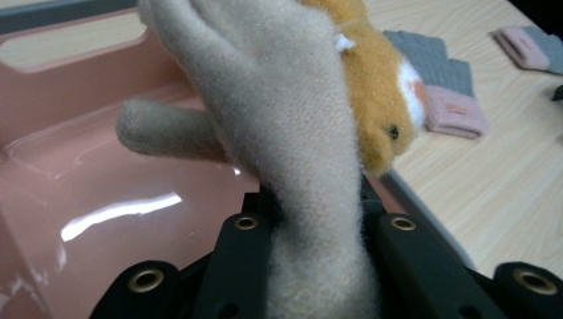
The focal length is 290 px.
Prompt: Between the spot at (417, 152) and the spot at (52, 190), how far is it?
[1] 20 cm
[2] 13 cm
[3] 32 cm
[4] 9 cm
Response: 3

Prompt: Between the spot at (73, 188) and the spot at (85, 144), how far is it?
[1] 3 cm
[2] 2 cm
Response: 1

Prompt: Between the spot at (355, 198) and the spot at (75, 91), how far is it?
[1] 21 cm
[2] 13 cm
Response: 1

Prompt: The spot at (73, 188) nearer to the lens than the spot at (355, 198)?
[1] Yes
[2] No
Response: 2

